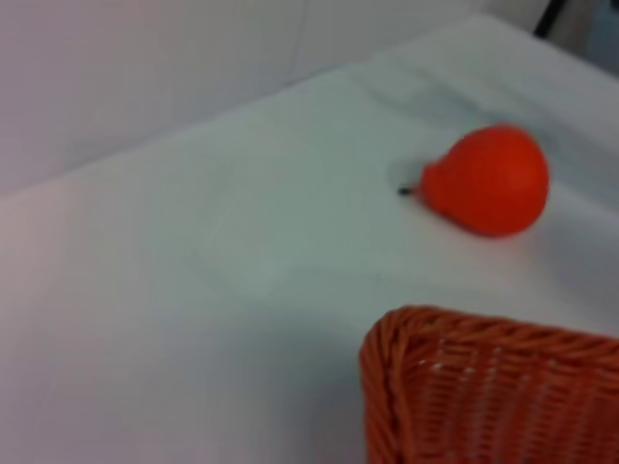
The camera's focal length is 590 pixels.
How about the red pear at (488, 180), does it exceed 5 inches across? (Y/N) N
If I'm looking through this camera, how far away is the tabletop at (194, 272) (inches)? 14.6 inches
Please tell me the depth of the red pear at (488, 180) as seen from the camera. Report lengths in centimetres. 43.0 centimetres
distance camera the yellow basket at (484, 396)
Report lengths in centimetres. 30.7 centimetres
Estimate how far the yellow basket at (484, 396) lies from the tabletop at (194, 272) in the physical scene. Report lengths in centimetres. 18.4 centimetres
